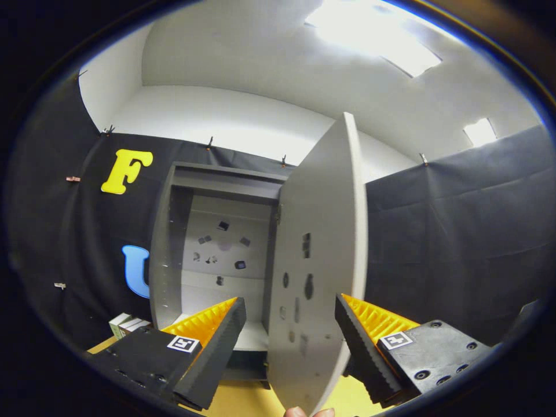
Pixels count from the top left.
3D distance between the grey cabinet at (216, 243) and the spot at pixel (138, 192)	58 cm
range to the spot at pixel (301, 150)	139 cm
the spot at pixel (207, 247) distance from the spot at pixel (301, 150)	106 cm
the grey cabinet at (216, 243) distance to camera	74 cm
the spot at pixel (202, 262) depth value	70 cm
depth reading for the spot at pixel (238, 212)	80 cm
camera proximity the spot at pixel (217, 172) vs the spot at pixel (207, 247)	the spot at pixel (217, 172)
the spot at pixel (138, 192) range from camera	82 cm
